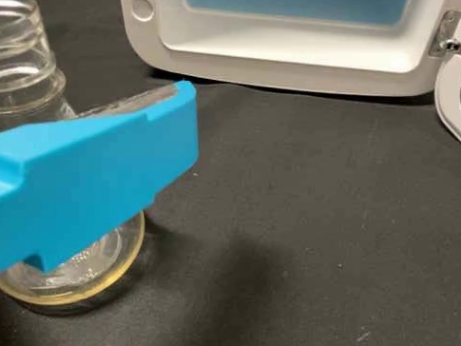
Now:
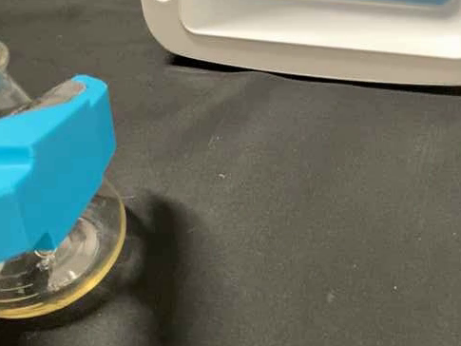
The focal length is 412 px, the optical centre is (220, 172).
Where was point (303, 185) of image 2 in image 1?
[266, 182]
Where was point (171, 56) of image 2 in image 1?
[152, 70]
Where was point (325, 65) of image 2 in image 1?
[289, 78]
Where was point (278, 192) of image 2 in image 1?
[244, 188]
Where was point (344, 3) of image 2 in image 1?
[306, 23]
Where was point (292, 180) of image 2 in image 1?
[257, 178]
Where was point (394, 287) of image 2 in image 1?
[339, 265]
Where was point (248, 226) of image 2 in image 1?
[218, 217]
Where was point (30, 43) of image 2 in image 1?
hidden
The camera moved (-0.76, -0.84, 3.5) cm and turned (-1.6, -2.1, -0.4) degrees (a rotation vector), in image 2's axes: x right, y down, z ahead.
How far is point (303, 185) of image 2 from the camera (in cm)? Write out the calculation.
Same point in image 1: (266, 182)
Lens distortion: small
With the camera's turn undone = (266, 182) rotated by (1.6, 2.1, 0.4) degrees = (281, 171)
Parallax in x = 281 - 303 = -22 px
Pixels from centre = 281 - 220 = 61 px
Depth = (focal length * move right - pixels from centre * move ahead) / parallax = (412 * (-0.76) - 61 * 3.5) / (-22) = (-313.12 - 213.5) / (-22) = -526.62 / (-22) = 23.9 cm
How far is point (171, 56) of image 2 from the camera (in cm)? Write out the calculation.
Same point in image 1: (152, 70)
Lens distortion: small
With the camera's turn undone = (152, 70) rotated by (1.6, 2.1, 0.4) degrees = (168, 58)
Parallax in x = 168 - 171 = -3 px, too small to triangulate
Estimated depth: about 35.0 cm
